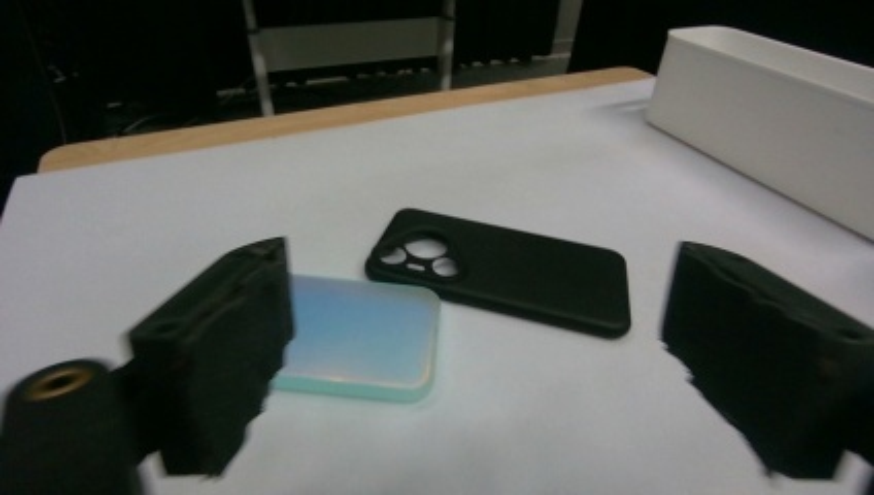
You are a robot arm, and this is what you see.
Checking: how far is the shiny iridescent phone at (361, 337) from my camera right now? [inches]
Roughly 9.4 inches from the viewpoint.

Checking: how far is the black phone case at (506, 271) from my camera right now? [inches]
Roughly 11.2 inches from the viewpoint.

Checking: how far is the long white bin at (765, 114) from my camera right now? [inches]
Roughly 15.3 inches from the viewpoint.

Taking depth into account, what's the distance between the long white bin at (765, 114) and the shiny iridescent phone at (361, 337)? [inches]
approx 15.6 inches

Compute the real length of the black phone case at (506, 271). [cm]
Roughly 16.3 centimetres.

